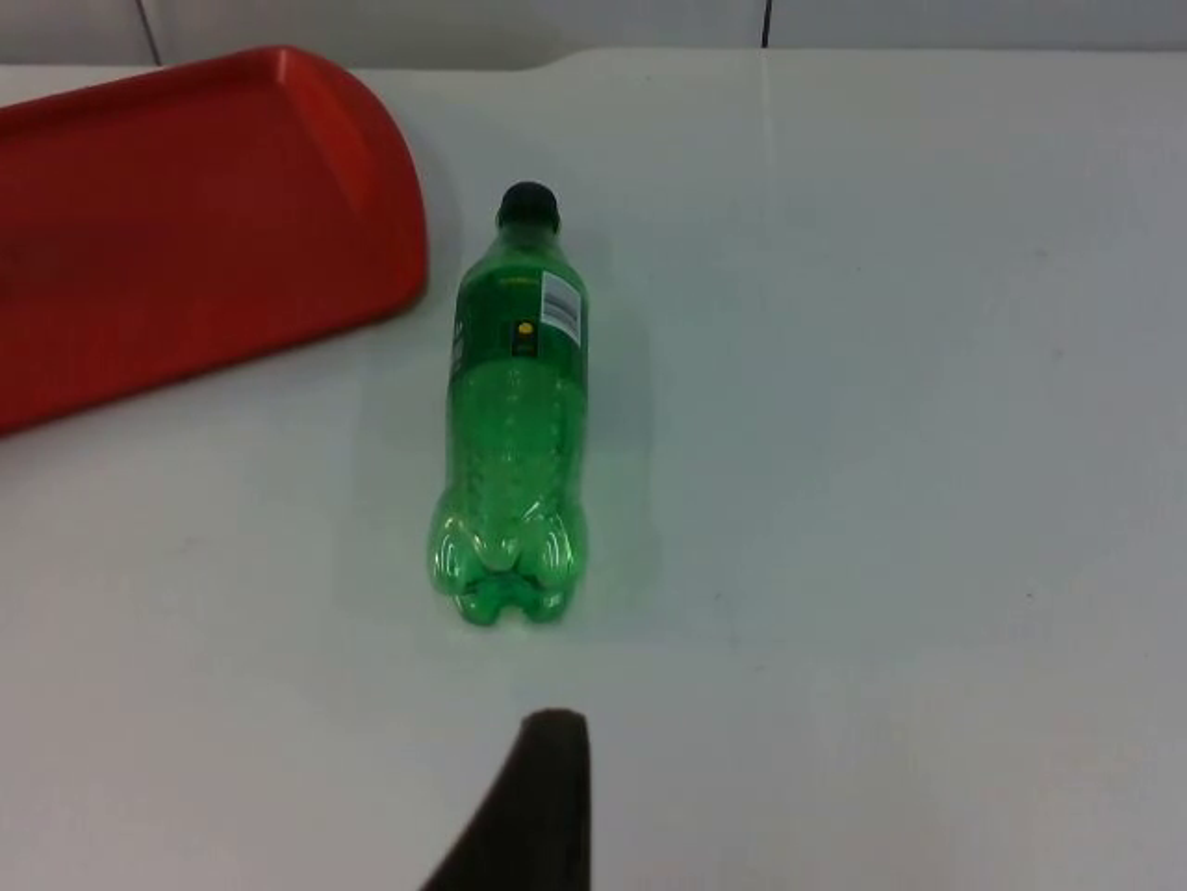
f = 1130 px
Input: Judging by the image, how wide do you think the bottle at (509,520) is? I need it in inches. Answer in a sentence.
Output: From the image, the width of the bottle at (509,520) is estimated at 2.3 inches.
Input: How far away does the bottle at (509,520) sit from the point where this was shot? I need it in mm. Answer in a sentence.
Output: Looking through the camera, the bottle at (509,520) is about 426 millimeters away.
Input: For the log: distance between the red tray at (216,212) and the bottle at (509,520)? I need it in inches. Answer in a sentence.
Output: The bottle at (509,520) lies at a distance from the red tray at (216,212) of about 12.1 inches.
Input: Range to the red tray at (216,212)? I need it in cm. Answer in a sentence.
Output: Seen from the camera, the red tray at (216,212) lies at a depth of 62.1 centimeters.
